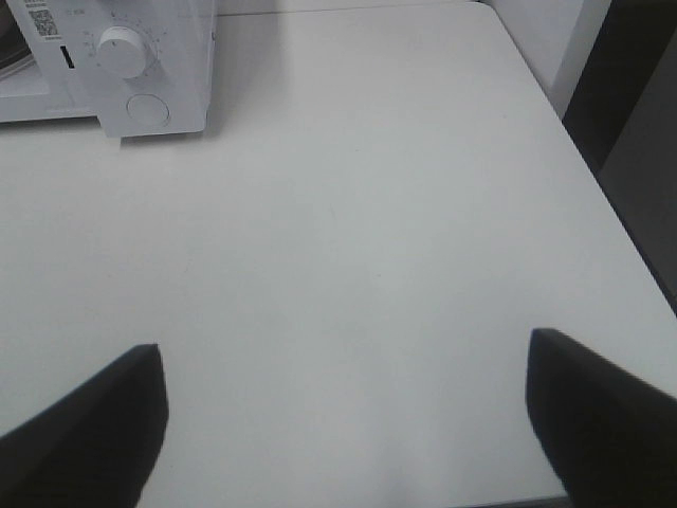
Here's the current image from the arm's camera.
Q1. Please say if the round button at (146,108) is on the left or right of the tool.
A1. left

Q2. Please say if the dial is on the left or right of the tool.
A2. left

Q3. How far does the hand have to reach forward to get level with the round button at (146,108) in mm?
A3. 390

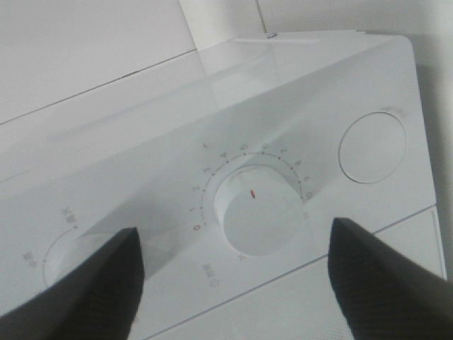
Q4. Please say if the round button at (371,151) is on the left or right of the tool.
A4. right

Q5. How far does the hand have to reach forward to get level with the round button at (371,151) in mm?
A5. 57

